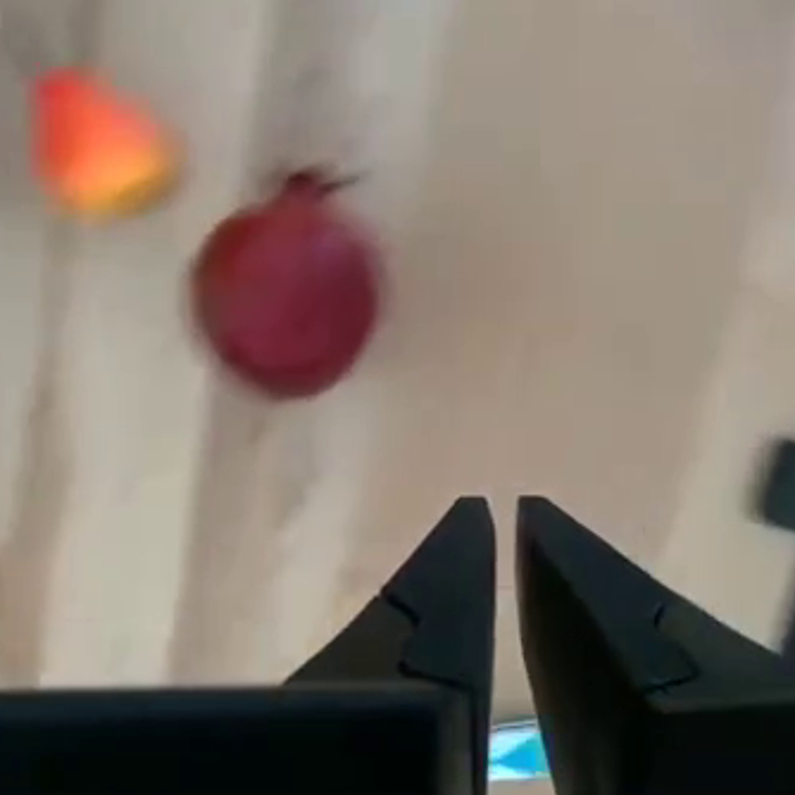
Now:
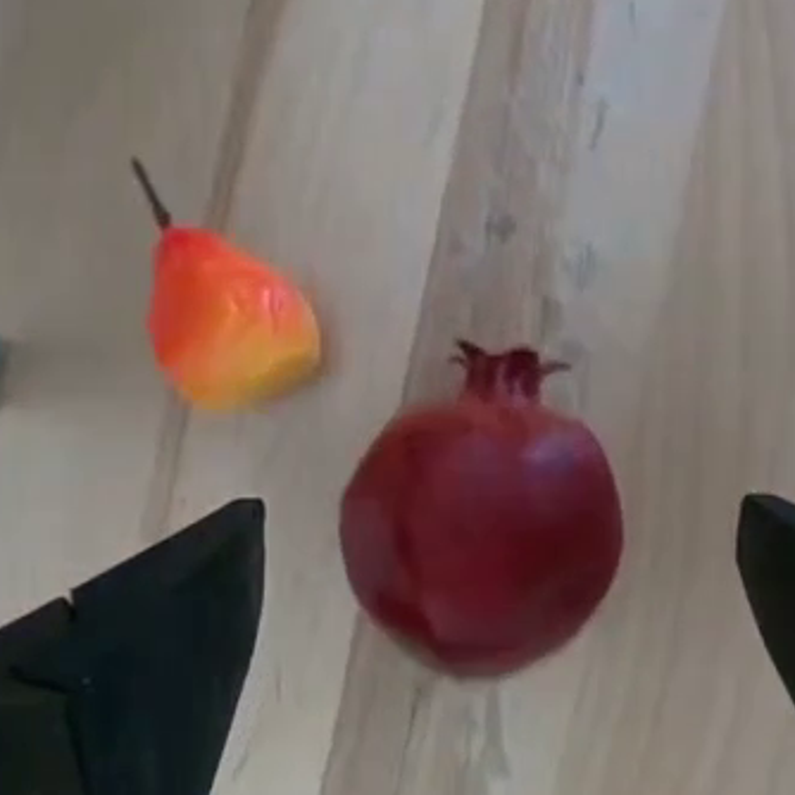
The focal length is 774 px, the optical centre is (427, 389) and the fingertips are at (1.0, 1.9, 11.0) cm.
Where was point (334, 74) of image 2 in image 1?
out of view
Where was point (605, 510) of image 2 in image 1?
[365, 280]
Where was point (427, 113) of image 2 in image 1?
out of view
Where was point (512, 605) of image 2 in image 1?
[299, 338]
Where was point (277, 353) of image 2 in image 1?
[136, 173]
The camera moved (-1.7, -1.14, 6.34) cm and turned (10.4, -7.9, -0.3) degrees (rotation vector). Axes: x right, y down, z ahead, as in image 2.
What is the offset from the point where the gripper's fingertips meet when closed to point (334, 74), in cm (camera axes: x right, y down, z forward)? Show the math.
Same point in image 1: out of view, so can't triangulate
Depth ≈ 15.8 cm
Right of the camera = (x - centre x) · depth / focal length = (334 - 427) · 15.8 / 774 = -1.9 cm
Down from the camera = (y - centre y) · depth / focal length = (74 - 389) · 15.8 / 774 = -6.4 cm
Offset = (right, down, depth) - fingertips = (-1.9, -6.4, 15.8) - (1.0, 1.9, 11.0) = (-2.9, -8.3, 4.8) cm
Would closing now pinch that exact spot? no
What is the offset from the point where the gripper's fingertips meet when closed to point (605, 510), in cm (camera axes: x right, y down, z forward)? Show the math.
Same point in image 1: (365, 280)
Lens distortion: small
Corrected for the turn = (365, 280) rotated by (-10.4, 7.9, 0.3) degrees = (472, 421)
Disparity in x = 472 - 605 = -133 px
Pixels from centre = 472 - 427 = 45 px
Depth = (focal length · move right - pixels from centre · move ahead) / disparity = (774 · (-1.7) - 45 · 6.34) / (-133) = (-1315.8 - 285.3) / (-133) = -1601.1 / (-133) = 12.0 cm
Right of the camera = (x - centre x) · depth / focal length = (605 - 427) · 12.0 / 774 = 2.8 cm
Down from the camera = (y - centre y) · depth / focal length = (510 - 389) · 12.0 / 774 = 1.9 cm
Offset = (right, down, depth) - fingertips = (2.8, 1.9, 12.0) - (1.0, 1.9, 11.0) = (1.8, 0.0, 1.0) cm
Would closing now pinch that exact spot? maybe
